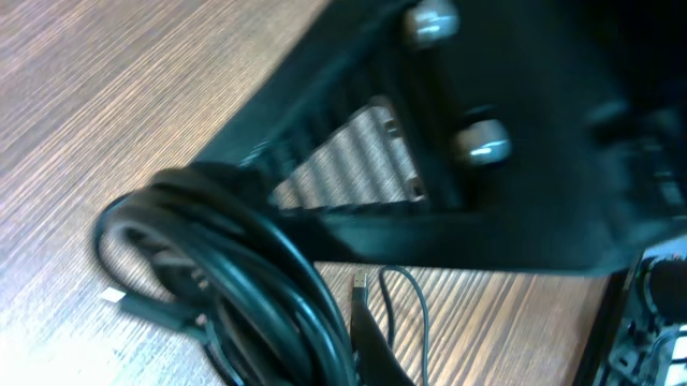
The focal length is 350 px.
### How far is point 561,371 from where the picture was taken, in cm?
about 33.7cm

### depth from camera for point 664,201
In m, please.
about 0.051m

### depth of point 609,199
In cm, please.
about 4.9cm

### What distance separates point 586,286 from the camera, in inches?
about 14.3in

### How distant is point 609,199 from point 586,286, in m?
about 0.394m

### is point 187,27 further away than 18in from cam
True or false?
false

